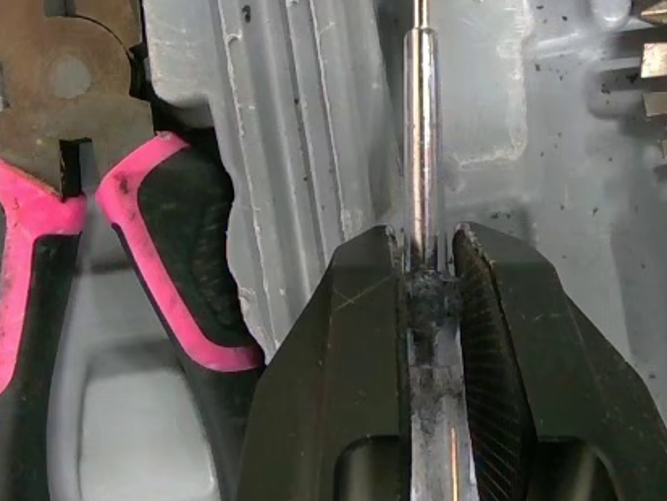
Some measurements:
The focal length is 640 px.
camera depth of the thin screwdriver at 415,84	10.2 centimetres.
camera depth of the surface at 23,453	11.8 centimetres.
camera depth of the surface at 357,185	10.9 centimetres.
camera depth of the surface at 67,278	11.7 centimetres.
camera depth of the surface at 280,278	11.1 centimetres.
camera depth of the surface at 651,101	10.5 centimetres.
